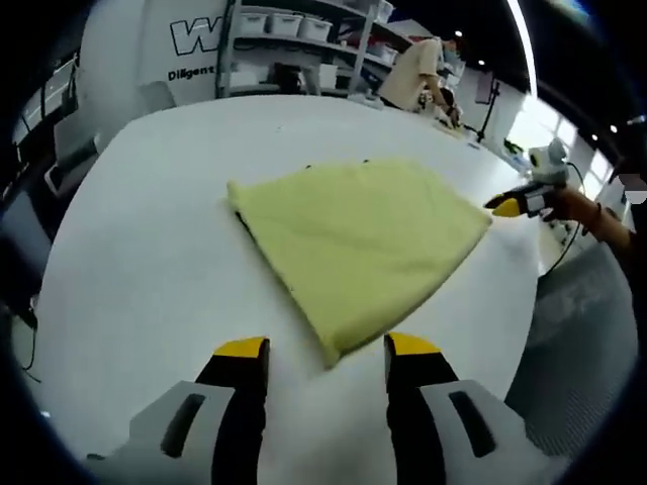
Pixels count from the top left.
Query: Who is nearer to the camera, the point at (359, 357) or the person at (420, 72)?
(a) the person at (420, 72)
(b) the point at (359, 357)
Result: (b) the point at (359, 357)
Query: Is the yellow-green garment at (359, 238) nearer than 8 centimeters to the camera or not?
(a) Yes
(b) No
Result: (b) No
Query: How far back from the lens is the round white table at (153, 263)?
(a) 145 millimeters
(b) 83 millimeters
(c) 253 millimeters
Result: (a) 145 millimeters
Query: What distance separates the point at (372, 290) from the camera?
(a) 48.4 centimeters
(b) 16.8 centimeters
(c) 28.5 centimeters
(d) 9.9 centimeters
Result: (b) 16.8 centimeters
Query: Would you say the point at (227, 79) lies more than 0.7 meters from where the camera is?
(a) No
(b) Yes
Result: (b) Yes
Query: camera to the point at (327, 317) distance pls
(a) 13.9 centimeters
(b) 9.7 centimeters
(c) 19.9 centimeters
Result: (a) 13.9 centimeters
